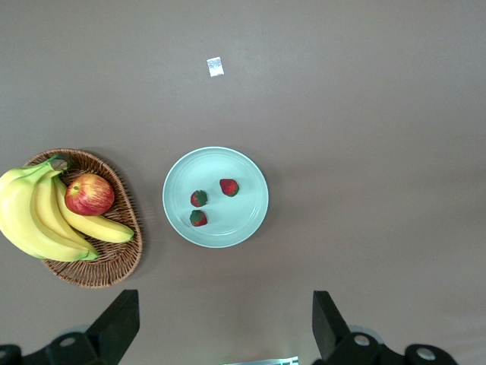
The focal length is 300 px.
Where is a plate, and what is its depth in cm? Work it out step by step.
Pixel: (190, 171)
Opposite edges: (162, 197), (269, 197)
Size in the image = 269 - 162 = 107 px
True size ≈ 19.9 cm
Distance = focal length × true size / size in the image = 300 × 19.9 / 107 = 55.8 cm
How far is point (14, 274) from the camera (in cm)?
60.3
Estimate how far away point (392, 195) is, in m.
0.582
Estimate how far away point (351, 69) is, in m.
0.523
